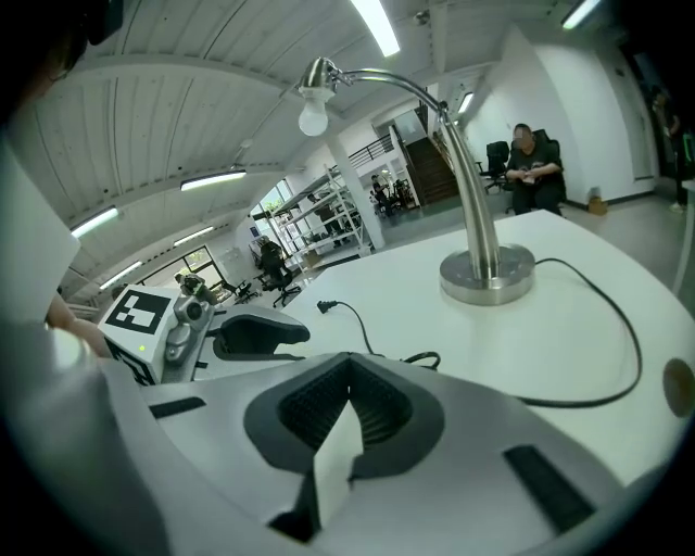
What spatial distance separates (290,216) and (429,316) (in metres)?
4.391

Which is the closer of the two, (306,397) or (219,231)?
(306,397)

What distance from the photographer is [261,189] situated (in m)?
3.902

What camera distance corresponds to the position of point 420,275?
327 mm

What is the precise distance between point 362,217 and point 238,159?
8.896 ft

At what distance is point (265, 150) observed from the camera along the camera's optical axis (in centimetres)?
258.8

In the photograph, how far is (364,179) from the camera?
5084 mm

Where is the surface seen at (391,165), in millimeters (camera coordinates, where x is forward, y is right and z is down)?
(4635, 1385, -3510)

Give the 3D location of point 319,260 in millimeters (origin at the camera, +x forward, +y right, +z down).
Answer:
(4147, -734, -368)

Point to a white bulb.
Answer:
(313, 115)

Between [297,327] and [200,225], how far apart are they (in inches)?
226.04

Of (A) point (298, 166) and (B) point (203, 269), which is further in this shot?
(B) point (203, 269)

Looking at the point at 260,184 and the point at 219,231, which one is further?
the point at 219,231

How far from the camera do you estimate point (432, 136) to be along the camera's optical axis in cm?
395.5

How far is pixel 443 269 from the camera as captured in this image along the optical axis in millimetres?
263

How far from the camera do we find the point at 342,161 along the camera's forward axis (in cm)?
285.7

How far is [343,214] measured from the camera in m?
3.012

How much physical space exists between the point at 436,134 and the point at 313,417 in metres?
6.451
